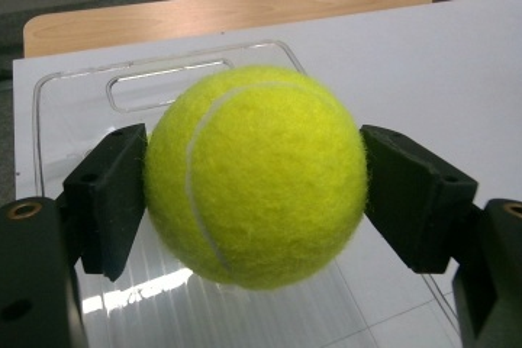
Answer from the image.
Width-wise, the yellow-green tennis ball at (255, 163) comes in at 7 centimetres.
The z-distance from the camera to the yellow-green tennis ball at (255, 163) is 8 centimetres.
